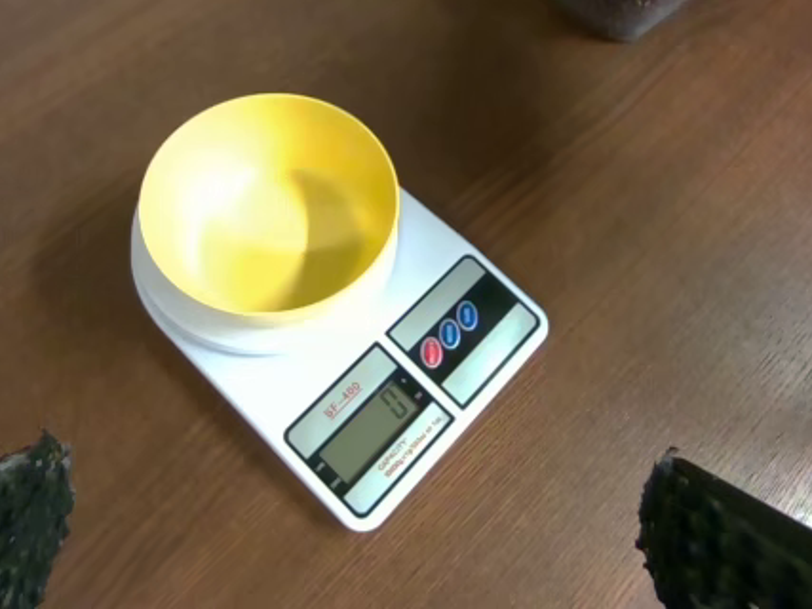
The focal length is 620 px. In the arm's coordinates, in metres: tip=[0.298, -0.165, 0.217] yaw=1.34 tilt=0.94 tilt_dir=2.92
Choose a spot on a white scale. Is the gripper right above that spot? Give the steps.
White scale: pixel (358, 402)
Spot straight below the gripper: (365, 556)
Offset right in the image: about -0.004 m
Offset up in the image: about 0.070 m
Image right, in the arm's axes = (cos(yaw), sin(yaw)) = (cos(1.34), sin(1.34)) = (0.229, 0.973)
Image up, in the arm's axes = (-sin(yaw), cos(yaw)) = (-0.973, 0.229)
Move = offset right * image right + offset up * image up = -0.004 * (0.229, 0.973) + 0.070 * (-0.973, 0.229) = (-0.069, 0.012) m
Target = tip + move = (0.298, -0.165) + (-0.069, 0.012) = (0.229, -0.153) m
Length of the move = sqrt((-0.069)^2 + 0.012^2) = 0.070 m
Lined up (within 0.02 m)? 0.070 >= 0.02, so no
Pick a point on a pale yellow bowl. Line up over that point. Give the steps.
Pale yellow bowl: pixel (270, 189)
Spot straight below the gripper: (365, 556)
Offset right in the image: about -0.052 m
Offset up in the image: about 0.179 m
Image right, in the arm's axes = (cos(yaw), sin(yaw)) = (cos(1.34), sin(1.34)) = (0.229, 0.973)
Image up, in the arm's axes = (-sin(yaw), cos(yaw)) = (-0.973, 0.229)
Move = offset right * image right + offset up * image up = -0.052 * (0.229, 0.973) + 0.179 * (-0.973, 0.229) = (-0.186, -0.010) m
Target = tip + move = (0.298, -0.165) + (-0.186, -0.010) = (0.112, -0.175) m
Length of the move = sqrt((-0.186)^2 + (-0.010)^2) = 0.186 m
Lined up before the move (within 0.02 m)? 0.186 >= 0.02, so no
